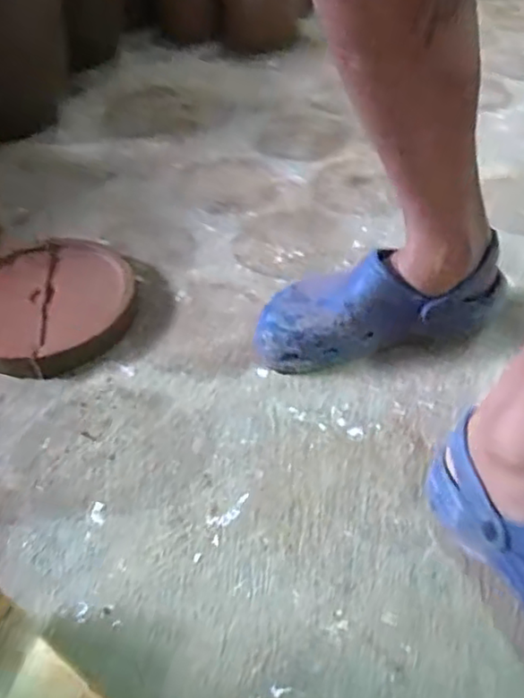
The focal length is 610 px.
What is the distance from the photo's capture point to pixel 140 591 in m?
0.468

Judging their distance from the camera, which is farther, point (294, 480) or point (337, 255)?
point (337, 255)

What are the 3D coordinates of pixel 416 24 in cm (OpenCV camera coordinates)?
(10.2, -21.1, 41.0)

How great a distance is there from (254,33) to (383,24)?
2.850 ft

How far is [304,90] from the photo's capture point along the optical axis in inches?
41.32

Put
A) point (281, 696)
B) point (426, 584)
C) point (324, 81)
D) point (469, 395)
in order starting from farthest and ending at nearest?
1. point (324, 81)
2. point (469, 395)
3. point (426, 584)
4. point (281, 696)

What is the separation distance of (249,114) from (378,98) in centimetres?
54.6

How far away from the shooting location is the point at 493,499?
41.7 cm

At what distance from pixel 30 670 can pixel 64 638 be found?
0.172 ft

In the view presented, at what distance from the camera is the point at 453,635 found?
437mm

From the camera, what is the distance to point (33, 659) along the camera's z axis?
0.396m

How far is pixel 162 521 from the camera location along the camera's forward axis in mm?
509

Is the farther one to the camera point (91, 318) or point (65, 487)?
point (91, 318)

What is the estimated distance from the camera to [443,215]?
20.74 inches

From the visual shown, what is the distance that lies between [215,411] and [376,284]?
19.5cm

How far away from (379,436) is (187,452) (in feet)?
0.577

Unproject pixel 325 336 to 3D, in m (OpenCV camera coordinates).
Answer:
(0.062, -0.010, 0.590)

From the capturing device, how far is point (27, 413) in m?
0.588

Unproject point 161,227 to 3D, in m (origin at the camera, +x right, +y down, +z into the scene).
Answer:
(-0.128, -0.154, 0.799)

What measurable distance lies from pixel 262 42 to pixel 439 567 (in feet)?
3.391

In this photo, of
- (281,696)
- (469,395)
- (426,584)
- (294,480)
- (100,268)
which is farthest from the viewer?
(100,268)

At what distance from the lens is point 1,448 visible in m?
0.564
